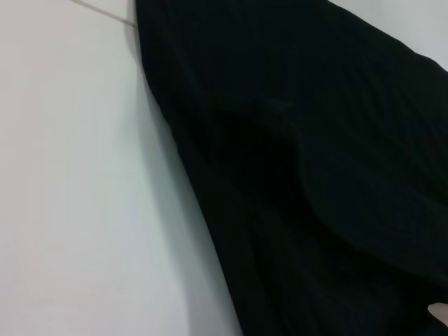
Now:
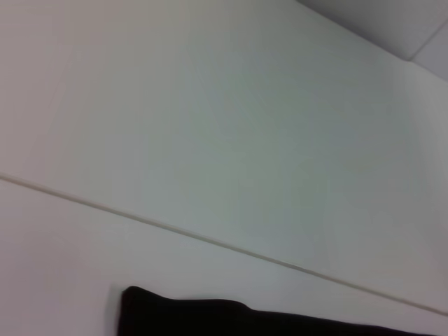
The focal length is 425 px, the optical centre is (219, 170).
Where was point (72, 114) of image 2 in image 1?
out of view
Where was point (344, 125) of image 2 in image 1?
out of view
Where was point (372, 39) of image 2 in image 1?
out of view
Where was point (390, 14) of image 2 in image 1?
out of view
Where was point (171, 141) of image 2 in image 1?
out of view
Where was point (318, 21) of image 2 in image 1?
out of view
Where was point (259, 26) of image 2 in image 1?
out of view
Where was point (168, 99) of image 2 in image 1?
out of view
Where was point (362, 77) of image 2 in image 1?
out of view
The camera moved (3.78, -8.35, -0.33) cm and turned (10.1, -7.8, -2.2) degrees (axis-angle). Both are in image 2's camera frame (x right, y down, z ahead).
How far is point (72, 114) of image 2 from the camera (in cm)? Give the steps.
Match in image 1: out of view, so can't triangulate
Depth ~ 33.8 cm
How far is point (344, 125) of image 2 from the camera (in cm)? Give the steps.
Match in image 1: out of view, so can't triangulate
Depth ~ 54.3 cm
